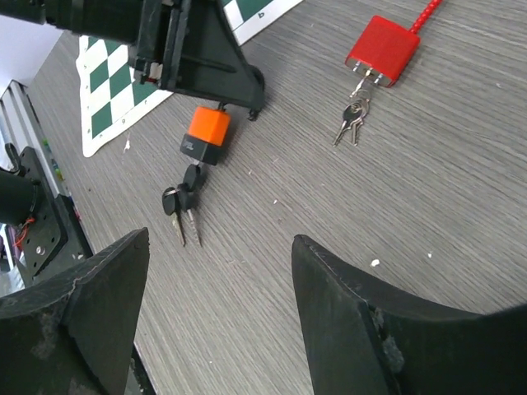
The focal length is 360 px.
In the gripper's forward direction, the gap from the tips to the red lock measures 0.125 metres.
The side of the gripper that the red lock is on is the right.
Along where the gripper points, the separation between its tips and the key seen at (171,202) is 0.111 metres.
